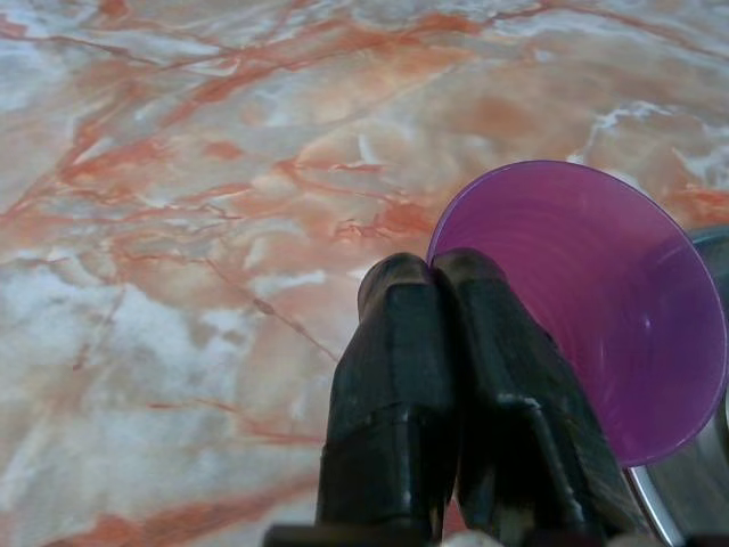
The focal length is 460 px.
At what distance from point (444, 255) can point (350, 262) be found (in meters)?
0.141

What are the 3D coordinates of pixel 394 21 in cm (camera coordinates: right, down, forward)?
(2.5, -23.9, 43.0)

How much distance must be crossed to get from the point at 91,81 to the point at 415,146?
259 mm

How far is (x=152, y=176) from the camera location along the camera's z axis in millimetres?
279

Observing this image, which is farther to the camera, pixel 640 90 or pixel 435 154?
pixel 640 90

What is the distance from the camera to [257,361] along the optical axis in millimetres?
201

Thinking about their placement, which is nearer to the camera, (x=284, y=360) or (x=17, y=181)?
(x=284, y=360)

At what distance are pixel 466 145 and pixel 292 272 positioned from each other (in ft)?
0.503

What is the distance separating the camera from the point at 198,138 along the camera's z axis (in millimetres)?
304

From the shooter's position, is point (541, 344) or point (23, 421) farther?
point (23, 421)

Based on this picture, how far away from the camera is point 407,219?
0.853 ft

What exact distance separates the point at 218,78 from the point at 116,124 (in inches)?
3.40

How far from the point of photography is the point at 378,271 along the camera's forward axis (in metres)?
0.094

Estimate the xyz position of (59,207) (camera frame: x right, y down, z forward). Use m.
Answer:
(-0.177, -0.038, 0.260)

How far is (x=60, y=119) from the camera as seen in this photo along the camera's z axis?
317 mm

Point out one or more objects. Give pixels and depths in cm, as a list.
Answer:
- cup (592, 296): 14.7 cm

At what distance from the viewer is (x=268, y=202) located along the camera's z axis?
0.872 feet

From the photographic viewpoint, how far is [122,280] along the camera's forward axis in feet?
0.745
